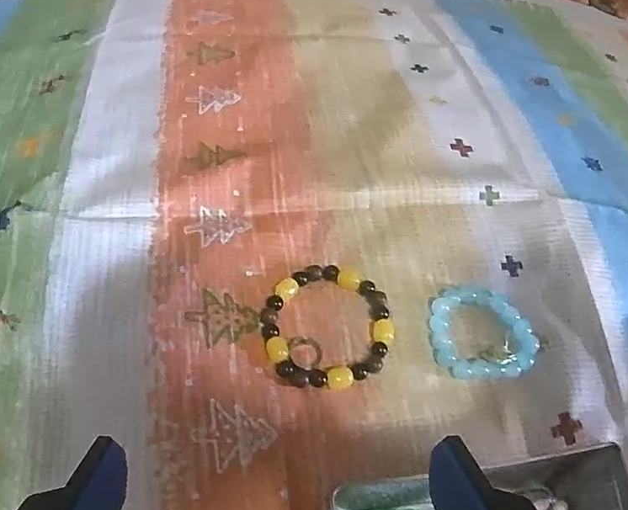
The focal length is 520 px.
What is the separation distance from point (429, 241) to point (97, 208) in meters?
0.221

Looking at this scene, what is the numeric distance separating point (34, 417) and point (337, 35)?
431 mm

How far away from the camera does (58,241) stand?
0.298 m

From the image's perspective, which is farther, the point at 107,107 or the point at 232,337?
the point at 107,107

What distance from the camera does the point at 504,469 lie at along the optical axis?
198 mm

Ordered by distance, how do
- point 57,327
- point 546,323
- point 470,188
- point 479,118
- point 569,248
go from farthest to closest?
point 479,118, point 470,188, point 569,248, point 546,323, point 57,327

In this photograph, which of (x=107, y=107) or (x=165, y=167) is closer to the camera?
(x=165, y=167)

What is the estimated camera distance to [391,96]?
43.1 cm

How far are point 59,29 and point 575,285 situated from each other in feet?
1.719

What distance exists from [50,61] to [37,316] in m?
0.281

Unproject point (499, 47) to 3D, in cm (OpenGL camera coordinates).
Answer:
(21.2, 23.9, -53.0)

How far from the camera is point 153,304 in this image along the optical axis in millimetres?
285

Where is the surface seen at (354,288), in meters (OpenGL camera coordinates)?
(0.025, -0.020, -0.312)

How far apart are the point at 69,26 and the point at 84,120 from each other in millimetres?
174

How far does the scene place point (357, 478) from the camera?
0.245 meters

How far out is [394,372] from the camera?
0.283 m

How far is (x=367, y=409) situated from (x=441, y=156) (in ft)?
0.697

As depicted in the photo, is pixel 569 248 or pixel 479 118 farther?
pixel 479 118

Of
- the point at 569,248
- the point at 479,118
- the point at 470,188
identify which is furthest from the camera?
the point at 479,118

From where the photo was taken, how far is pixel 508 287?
32.8cm

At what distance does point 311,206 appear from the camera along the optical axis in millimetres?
345

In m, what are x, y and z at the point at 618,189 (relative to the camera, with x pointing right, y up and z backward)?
(0.276, 0.066, -0.411)

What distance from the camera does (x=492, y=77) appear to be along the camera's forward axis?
0.482 m
